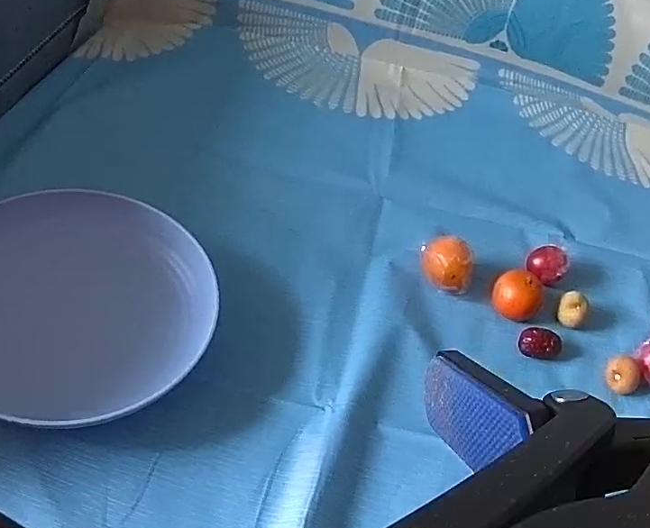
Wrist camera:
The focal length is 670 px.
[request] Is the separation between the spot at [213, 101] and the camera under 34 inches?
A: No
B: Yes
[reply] B: Yes
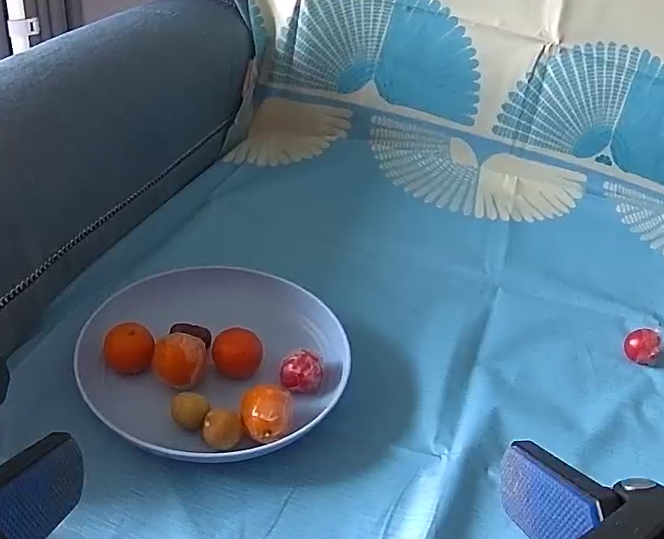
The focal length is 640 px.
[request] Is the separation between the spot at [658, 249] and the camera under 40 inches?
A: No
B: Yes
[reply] B: Yes
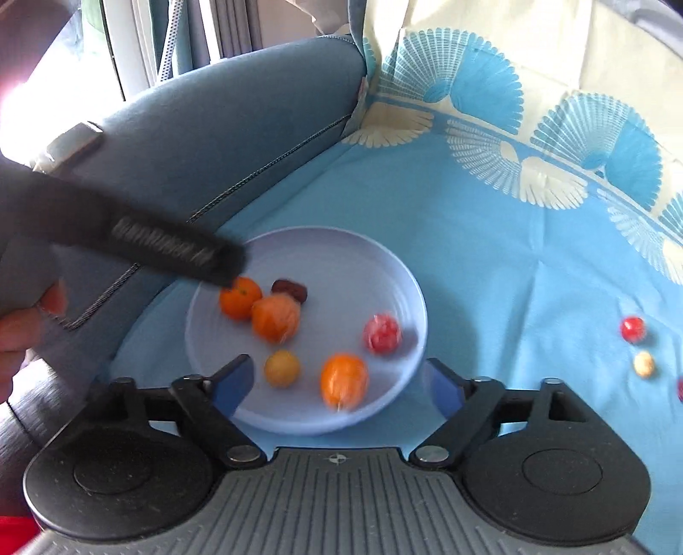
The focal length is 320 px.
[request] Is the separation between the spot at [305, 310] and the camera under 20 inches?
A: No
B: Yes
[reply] B: Yes
